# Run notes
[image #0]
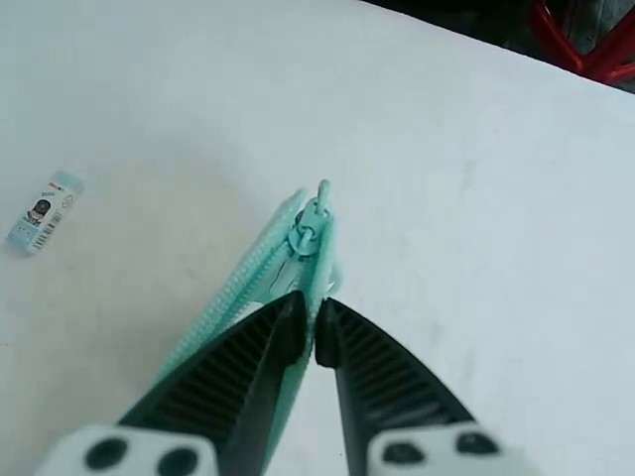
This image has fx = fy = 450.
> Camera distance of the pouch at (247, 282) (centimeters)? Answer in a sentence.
The pouch at (247, 282) sits about 15.4 centimetres away.
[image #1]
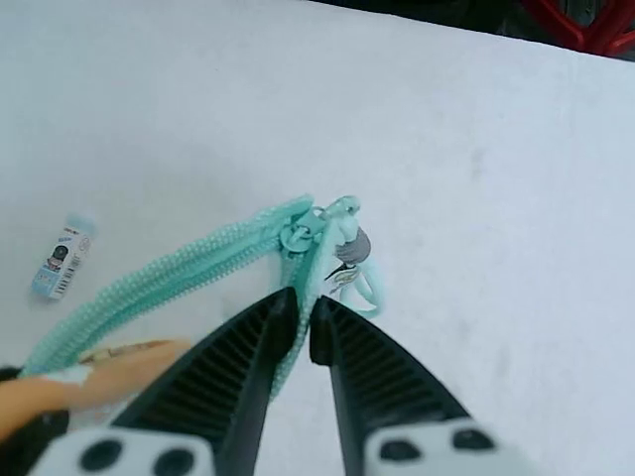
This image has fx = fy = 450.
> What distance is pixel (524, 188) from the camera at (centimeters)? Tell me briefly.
Depth: 32.8 centimetres.
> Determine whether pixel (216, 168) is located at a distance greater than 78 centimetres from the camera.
no
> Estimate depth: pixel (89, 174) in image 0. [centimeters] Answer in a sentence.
The depth is 29.7 centimetres.
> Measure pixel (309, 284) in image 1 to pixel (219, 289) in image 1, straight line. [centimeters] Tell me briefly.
16.9 centimetres or so.
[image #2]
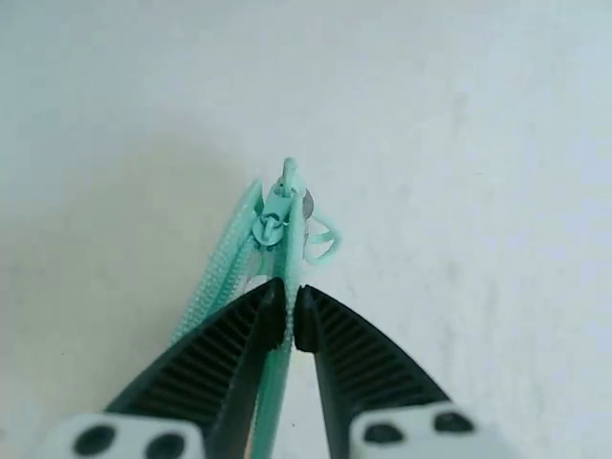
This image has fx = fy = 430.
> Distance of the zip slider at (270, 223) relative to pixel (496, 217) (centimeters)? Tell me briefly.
22.2 centimetres or so.
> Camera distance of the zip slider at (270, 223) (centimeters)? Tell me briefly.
About 16.2 centimetres from the camera.
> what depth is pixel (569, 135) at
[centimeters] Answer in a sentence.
It's 33.3 centimetres away.
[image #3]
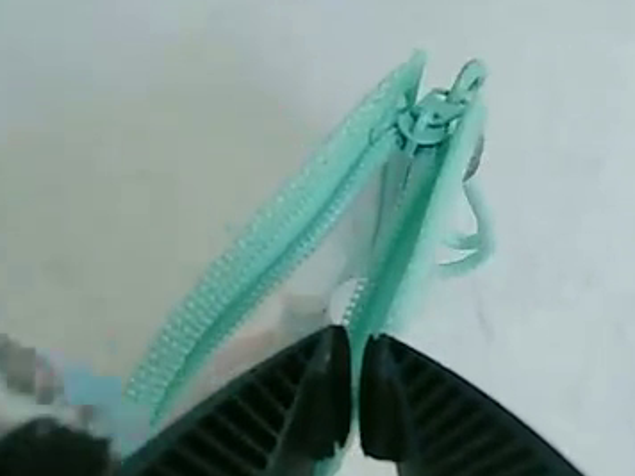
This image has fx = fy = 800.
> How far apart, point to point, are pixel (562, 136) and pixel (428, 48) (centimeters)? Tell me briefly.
roughly 7.0 centimetres
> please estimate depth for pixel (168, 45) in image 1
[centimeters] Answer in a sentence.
Pixel (168, 45) in image 1 sits about 33.0 centimetres away.
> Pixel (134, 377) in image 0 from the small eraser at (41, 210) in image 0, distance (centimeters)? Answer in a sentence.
They're about 12.1 centimetres apart.
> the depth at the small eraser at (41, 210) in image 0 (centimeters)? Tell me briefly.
Approximately 28.5 centimetres.
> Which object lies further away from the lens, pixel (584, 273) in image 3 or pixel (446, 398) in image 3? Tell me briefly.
pixel (584, 273) in image 3
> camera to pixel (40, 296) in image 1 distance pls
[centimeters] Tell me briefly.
About 29.4 centimetres from the camera.
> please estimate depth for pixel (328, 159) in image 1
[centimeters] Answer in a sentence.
I'd estimate 32.2 centimetres.
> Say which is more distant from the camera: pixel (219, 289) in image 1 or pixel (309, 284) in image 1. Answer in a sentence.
Pixel (219, 289) in image 1 sits farther back.
